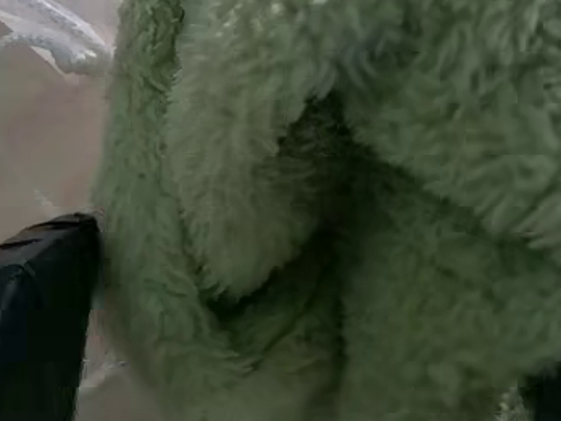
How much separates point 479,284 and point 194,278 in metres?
0.033

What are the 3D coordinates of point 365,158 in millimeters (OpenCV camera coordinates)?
(9, -6, 73)

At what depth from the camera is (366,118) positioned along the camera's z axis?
2.63 inches

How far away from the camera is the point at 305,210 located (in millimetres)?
77

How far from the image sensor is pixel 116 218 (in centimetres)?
8.5

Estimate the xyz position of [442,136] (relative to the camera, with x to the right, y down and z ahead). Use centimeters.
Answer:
(1.6, -0.7, 6.3)

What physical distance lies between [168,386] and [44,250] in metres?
0.024

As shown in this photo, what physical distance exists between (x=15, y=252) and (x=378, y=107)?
46 millimetres

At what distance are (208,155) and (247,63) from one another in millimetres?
12

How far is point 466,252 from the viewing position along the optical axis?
69mm

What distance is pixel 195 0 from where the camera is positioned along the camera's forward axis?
0.072 meters

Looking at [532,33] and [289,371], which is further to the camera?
[289,371]

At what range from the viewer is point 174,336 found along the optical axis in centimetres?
8.1

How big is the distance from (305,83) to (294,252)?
24 mm

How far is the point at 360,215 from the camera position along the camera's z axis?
0.078 meters

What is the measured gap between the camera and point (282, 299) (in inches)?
3.19

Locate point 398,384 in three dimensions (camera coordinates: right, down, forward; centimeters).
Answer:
(1.3, 2.0, 7.4)

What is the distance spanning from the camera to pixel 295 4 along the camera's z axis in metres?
0.060
